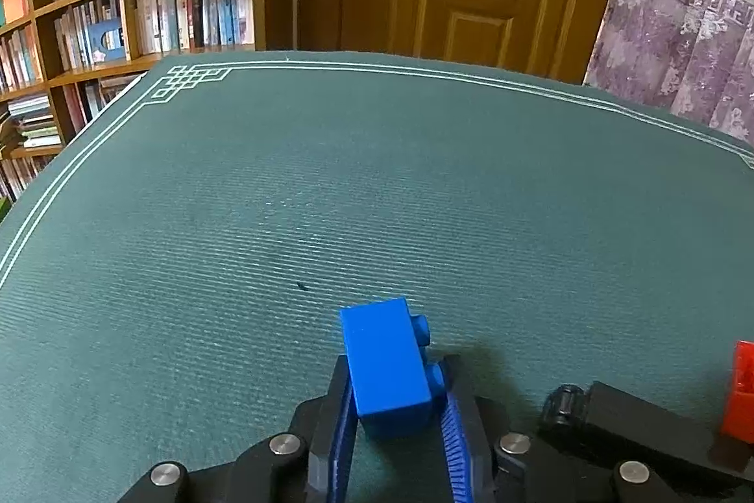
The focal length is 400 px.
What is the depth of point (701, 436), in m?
0.10
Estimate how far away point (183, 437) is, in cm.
11.4
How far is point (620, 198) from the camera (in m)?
0.23
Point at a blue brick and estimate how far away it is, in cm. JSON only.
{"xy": [385, 341], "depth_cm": 10.5}
